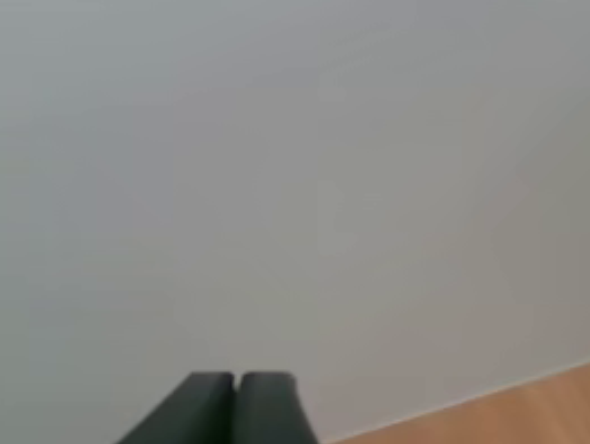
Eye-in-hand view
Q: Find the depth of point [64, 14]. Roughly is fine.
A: Its depth is about 0.41 meters.
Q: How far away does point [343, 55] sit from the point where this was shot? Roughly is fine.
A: Close to 0.43 meters.
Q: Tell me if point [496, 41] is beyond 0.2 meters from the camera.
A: Yep
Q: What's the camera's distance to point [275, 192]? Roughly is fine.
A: Point [275, 192] sits about 0.46 meters away.
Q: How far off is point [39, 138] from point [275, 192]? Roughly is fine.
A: About 0.12 meters.
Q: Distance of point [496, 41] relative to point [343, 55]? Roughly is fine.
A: About 0.08 meters, straight-line.
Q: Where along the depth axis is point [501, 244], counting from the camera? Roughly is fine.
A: Maybe 0.49 meters.
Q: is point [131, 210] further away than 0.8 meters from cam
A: Nope
